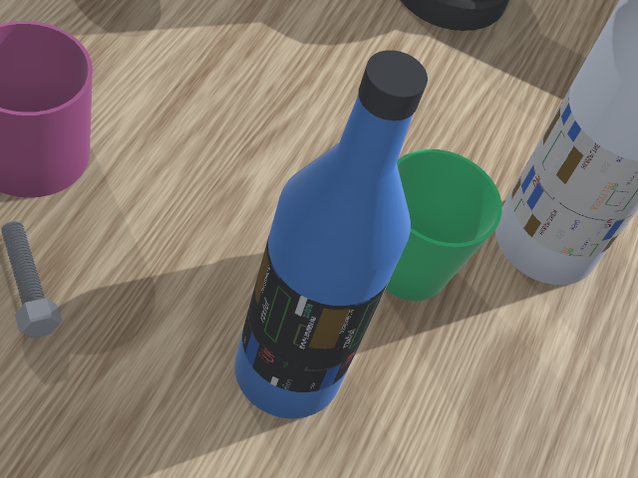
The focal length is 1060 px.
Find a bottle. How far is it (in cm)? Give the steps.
Pixel: (331, 250)
Edges: (277, 206), (397, 261)
Size in pixels = √((397 − 277)² + (261 − 206)²) = 132 px
Physical size ≈ 7.3 cm
Depth = focal length × physical size / size in pixels = 1060 × 7.3 / 132 = 58.6 cm
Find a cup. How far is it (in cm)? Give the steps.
Pixel: (443, 215)
Edges: (440, 291), (452, 153)
Size in pixels = √((452 − 440)² + (291 − 153)²) = 139 px
Physical size ≈ 10.4 cm
Depth = focal length × physical size / size in pixels = 1060 × 10.4 / 139 = 79.3 cm
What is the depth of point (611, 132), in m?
0.696
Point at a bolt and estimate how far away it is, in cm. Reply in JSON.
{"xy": [31, 293], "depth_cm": 71.6}
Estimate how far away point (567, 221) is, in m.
0.770
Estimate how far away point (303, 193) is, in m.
0.568
